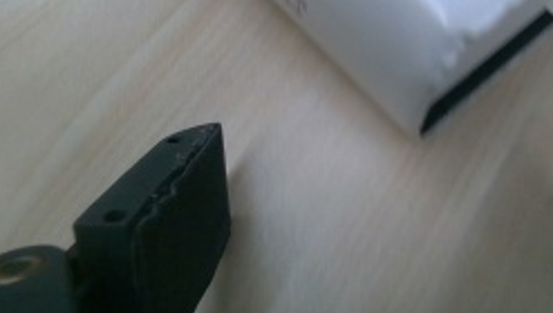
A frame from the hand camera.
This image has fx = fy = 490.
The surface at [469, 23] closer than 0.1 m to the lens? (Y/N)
Y
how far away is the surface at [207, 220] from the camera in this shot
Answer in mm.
Looks like 85 mm.
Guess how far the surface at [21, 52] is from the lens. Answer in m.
0.132 m.
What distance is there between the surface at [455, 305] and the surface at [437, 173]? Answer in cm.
Roughly 2.8 cm in a straight line.
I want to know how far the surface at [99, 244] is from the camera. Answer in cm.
6.5 cm, roughly.
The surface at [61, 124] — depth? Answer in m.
Roughly 0.123 m from the viewpoint.
